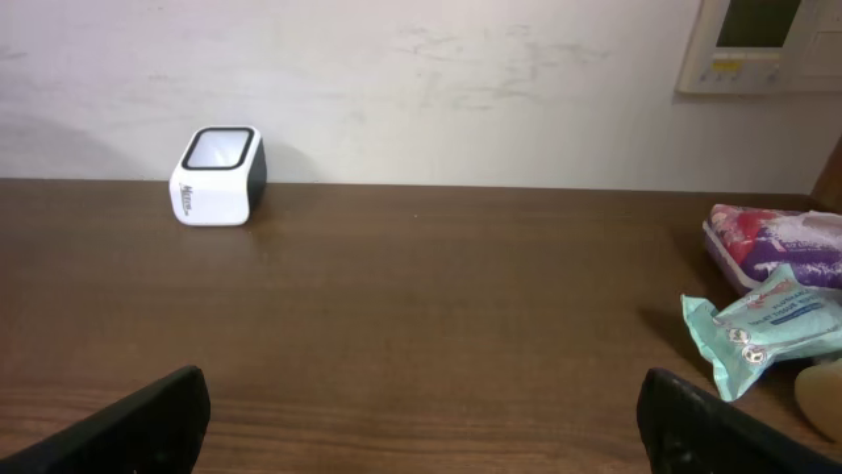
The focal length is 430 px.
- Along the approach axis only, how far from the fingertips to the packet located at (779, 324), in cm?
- about 18.0 centimeters
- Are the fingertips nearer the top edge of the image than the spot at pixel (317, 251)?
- no
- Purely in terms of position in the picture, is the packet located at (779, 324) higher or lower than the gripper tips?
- higher
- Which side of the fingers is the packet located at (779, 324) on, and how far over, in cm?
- right 25.9 centimeters
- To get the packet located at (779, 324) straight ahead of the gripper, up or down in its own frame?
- down
